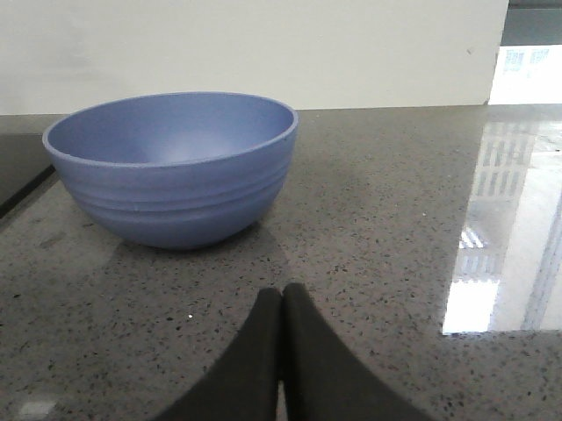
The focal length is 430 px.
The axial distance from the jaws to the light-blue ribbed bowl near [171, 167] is 4 in.
